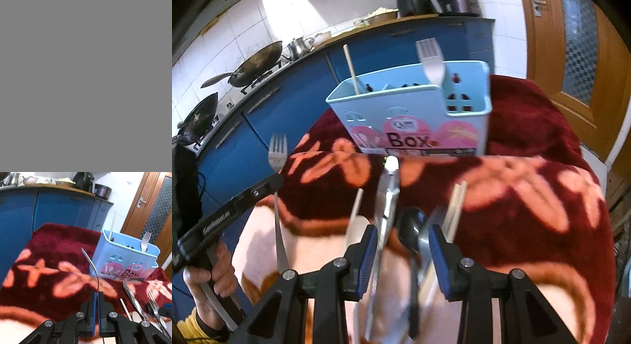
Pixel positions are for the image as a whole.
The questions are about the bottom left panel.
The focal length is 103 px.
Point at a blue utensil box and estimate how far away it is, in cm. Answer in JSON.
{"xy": [126, 260], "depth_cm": 22.5}
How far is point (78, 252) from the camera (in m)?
0.312
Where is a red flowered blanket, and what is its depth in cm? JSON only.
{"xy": [53, 247], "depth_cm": 29.3}
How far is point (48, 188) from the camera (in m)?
0.394
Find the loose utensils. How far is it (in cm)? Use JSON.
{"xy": [138, 306], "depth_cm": 20.9}
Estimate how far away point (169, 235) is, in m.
1.194
